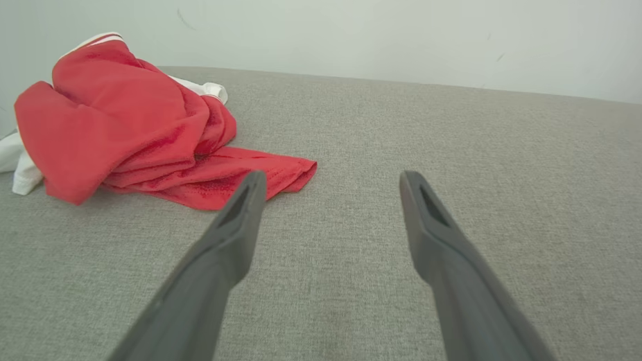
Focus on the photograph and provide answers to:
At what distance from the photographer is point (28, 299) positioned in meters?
0.20

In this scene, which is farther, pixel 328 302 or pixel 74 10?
pixel 74 10

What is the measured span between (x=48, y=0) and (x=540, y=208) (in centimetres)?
77.8

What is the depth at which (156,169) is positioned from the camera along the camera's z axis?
0.23 metres

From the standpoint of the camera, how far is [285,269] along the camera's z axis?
0.22 meters

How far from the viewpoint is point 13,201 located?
253mm

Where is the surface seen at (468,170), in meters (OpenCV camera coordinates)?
(0.124, -0.009, 0.286)

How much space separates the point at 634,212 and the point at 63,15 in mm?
831

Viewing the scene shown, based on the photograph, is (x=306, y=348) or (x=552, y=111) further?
(x=552, y=111)

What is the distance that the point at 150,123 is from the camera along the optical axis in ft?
0.78

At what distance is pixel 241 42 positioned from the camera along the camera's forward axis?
58.7 cm

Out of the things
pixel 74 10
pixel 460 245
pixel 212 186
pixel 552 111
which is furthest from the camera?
pixel 74 10

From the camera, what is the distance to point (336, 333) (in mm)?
194

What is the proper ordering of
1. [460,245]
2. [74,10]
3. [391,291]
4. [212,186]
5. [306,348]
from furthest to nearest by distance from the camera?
[74,10]
[212,186]
[391,291]
[306,348]
[460,245]

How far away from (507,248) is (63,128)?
310 millimetres

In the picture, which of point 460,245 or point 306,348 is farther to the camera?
point 306,348

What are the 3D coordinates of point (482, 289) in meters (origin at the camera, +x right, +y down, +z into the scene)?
(0.032, 0.022, 0.069)

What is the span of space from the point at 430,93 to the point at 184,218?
0.32 metres

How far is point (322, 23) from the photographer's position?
0.56 meters

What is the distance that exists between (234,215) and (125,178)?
17.8 cm

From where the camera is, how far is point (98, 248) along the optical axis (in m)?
0.22

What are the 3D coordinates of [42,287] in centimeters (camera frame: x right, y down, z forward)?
(-16.5, 6.3, 20.4)

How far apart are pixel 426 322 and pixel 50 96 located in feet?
0.99
